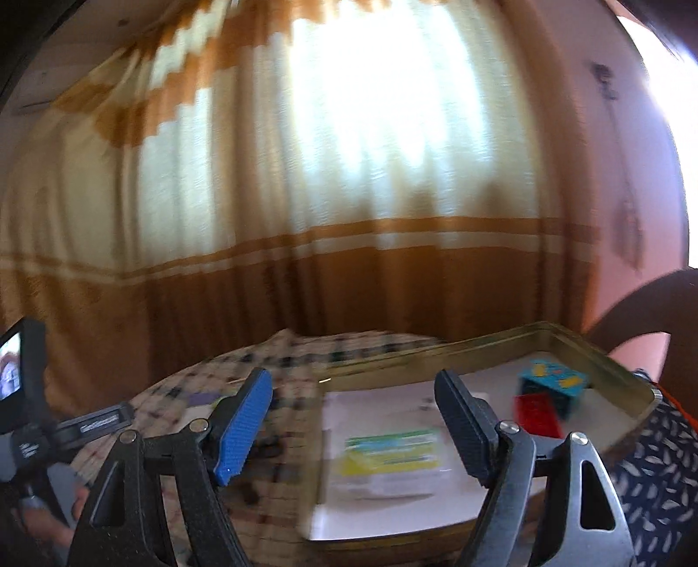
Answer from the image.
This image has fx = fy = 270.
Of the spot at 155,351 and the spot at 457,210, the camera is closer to the spot at 457,210.
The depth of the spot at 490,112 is 16.3 inches.
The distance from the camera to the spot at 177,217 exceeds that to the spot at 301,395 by 20.4 inches.
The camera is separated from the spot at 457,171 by 18.3 inches.
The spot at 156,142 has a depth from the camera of 32.8 inches.
